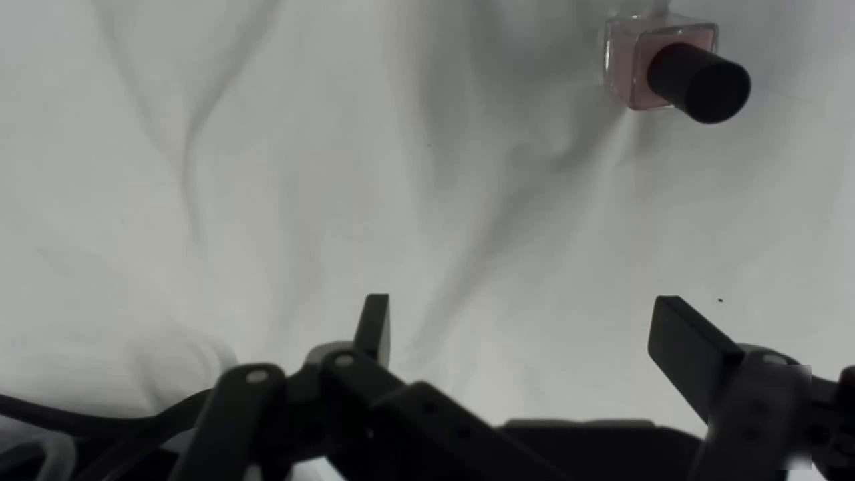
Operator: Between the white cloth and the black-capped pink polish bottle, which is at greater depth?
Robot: the white cloth
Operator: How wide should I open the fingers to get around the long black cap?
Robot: 1.9 centimeters
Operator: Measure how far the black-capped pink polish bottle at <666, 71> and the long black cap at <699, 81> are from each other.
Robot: 2.1 centimeters
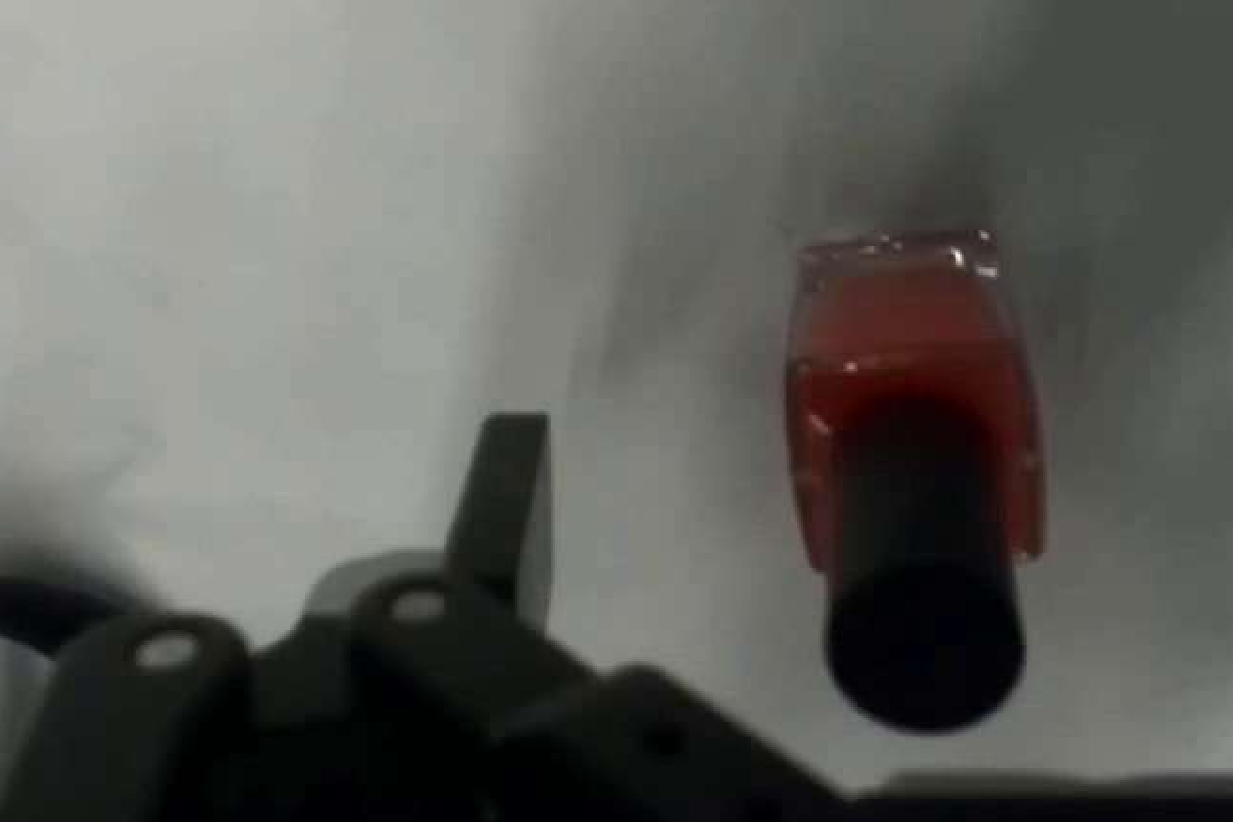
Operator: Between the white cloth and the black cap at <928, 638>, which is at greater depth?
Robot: the white cloth
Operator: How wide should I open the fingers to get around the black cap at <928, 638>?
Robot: 1.6 centimeters
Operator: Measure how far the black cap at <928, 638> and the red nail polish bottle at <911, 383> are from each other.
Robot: 3.6 centimeters
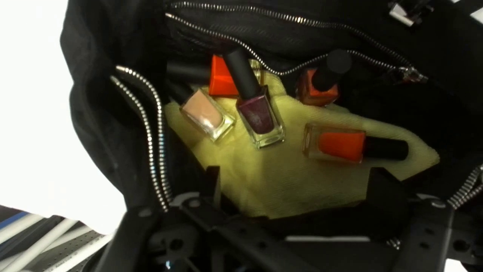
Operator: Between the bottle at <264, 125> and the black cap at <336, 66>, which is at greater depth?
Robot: the bottle
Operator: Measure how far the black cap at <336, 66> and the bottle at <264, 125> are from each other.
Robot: 6.8 centimeters
